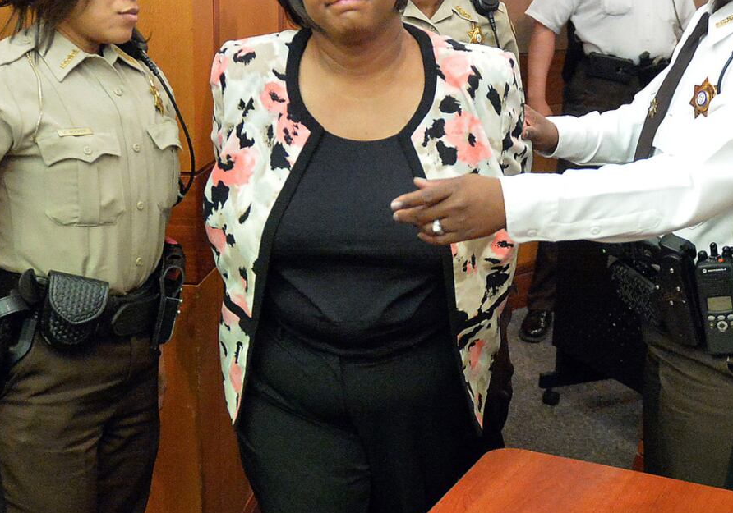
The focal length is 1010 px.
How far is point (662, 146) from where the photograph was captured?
1.74 metres

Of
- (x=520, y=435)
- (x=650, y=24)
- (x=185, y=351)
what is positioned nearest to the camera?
(x=185, y=351)

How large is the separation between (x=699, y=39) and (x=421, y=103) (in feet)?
1.84

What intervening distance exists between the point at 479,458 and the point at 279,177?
21.2 inches

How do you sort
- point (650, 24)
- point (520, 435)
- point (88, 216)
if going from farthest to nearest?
1. point (650, 24)
2. point (520, 435)
3. point (88, 216)

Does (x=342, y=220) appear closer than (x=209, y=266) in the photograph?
Yes

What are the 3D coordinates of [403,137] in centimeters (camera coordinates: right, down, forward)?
(5, -18, 154)

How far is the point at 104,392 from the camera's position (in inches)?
60.4

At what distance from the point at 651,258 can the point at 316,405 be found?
61cm

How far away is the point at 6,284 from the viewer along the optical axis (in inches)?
56.8

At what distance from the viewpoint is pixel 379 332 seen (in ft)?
5.04

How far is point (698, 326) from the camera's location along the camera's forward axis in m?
1.68

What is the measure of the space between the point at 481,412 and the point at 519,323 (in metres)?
2.76

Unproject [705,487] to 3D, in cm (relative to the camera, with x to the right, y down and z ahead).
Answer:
(45, 31, 142)

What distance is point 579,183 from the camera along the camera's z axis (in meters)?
1.55

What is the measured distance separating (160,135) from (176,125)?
0.07 m

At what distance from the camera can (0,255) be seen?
4.76ft

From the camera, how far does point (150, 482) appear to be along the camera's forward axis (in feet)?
5.97

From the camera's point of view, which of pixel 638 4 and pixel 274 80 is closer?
pixel 274 80

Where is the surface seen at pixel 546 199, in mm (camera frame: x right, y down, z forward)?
(259, -83, 1507)

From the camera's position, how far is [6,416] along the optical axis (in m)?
1.49

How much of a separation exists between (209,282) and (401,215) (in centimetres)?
89

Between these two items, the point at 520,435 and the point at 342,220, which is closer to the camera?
the point at 342,220
